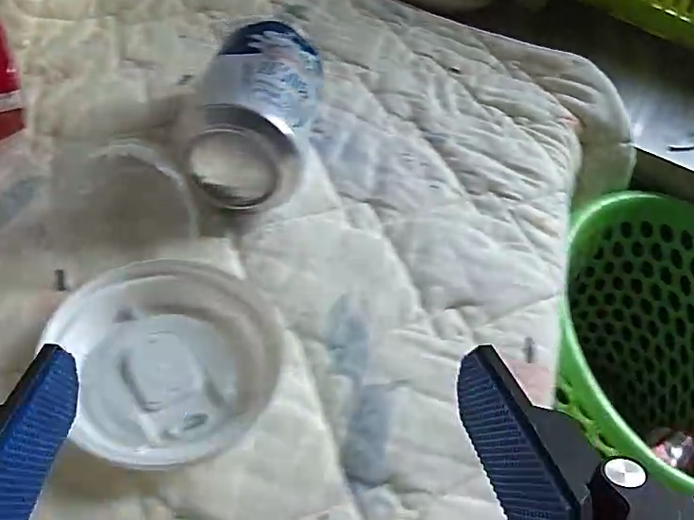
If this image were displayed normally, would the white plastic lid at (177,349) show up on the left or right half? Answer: Left
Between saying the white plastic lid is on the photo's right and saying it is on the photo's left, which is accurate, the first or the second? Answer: The second
